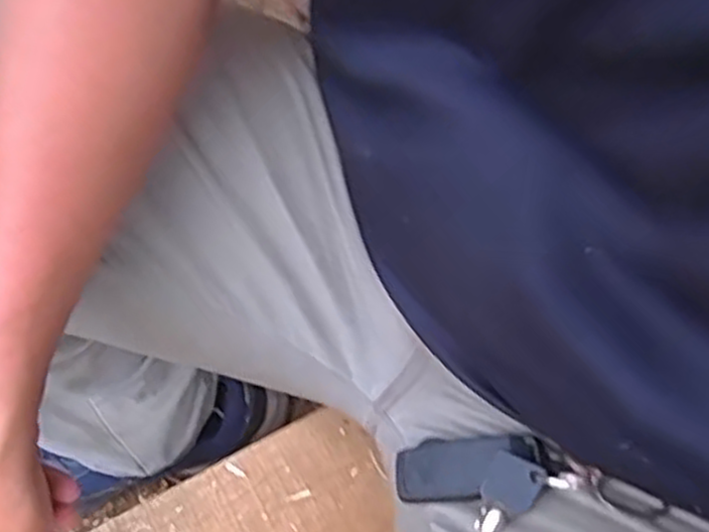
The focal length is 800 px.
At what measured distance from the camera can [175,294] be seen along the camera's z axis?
41.3 cm

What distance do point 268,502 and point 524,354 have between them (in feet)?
1.002

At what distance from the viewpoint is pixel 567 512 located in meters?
0.352

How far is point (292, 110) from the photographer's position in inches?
16.19

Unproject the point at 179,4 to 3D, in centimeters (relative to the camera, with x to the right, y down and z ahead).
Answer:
(-6.9, -9.8, 31.4)

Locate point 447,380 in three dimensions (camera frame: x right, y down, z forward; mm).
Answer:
(42, 57, 394)

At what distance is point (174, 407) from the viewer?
571 mm

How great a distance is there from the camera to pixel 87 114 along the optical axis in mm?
307

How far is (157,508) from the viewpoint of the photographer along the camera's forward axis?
0.543 meters

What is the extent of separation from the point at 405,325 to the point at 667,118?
0.192m

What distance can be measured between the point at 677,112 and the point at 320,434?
0.409 m

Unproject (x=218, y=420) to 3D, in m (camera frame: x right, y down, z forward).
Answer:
(-0.111, 0.125, 0.623)

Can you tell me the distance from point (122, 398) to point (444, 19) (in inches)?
15.34

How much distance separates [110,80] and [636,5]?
0.602ft

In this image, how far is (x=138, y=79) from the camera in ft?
1.031

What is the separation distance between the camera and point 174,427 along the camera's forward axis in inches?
22.55

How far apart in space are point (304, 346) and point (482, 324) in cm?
12.8

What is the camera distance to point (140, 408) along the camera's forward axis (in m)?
0.569
